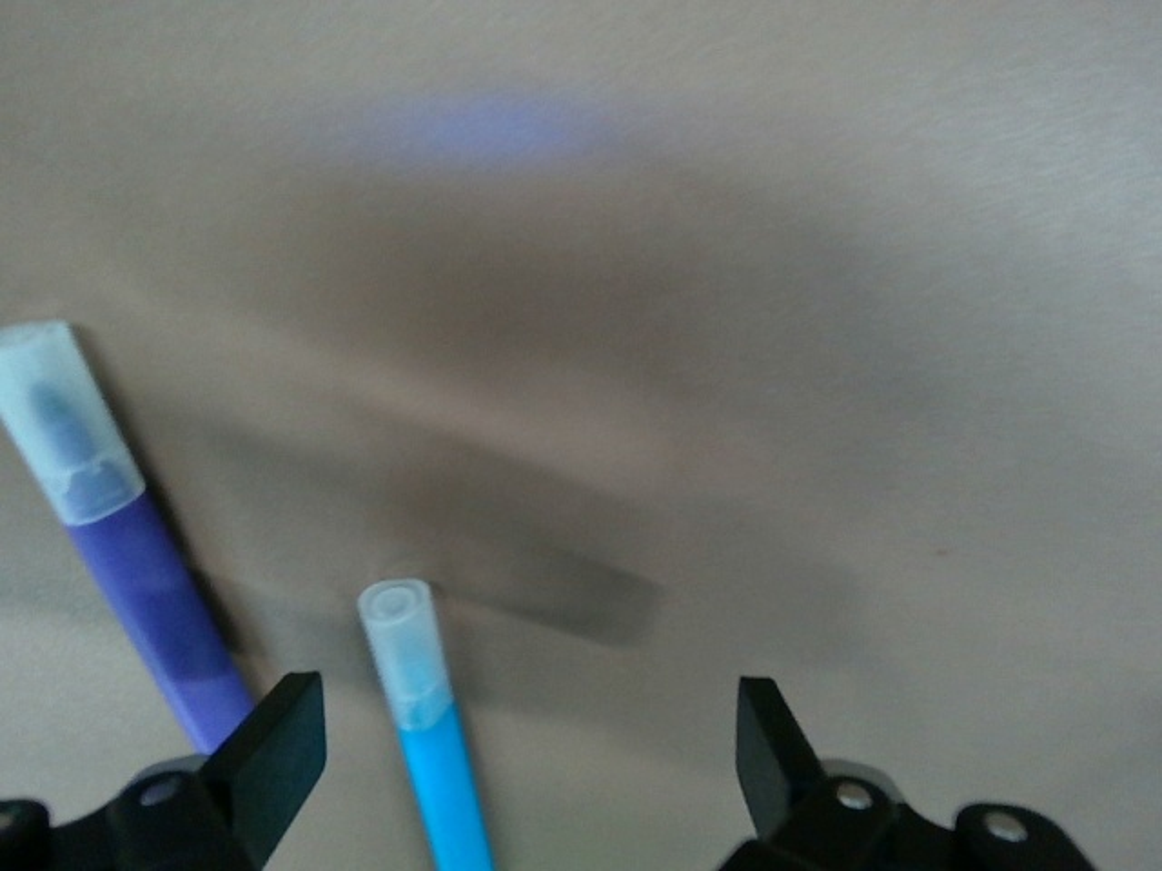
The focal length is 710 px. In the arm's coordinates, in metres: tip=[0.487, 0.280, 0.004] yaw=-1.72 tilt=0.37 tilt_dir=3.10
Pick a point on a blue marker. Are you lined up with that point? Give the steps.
Blue marker: at (55, 412)
Going straight down, the gripper lands at: (539, 660)
Offset right in the picture ≈ -0.085 m
Offset up in the picture ≈ 0.075 m
Picture right, in the arm's axes = (cos(yaw), sin(yaw)) = (cos(-1.72), sin(-1.72)) = (-0.149, -0.989)
Picture up, in the arm's axes = (-sin(yaw), cos(yaw)) = (0.989, -0.149)
Move = offset right × picture right + offset up × picture up = -0.085 × (-0.149, -0.989) + 0.075 × (0.989, -0.149) = (0.087, 0.073) m
Goal = tip + move = (0.487, 0.280) + (0.087, 0.073) = (0.574, 0.353) m
Length of the move = √(0.087² + 0.073²) = 0.114 m
Lined up (within 0.02 m)? 0.114 ≥ 0.02, so no
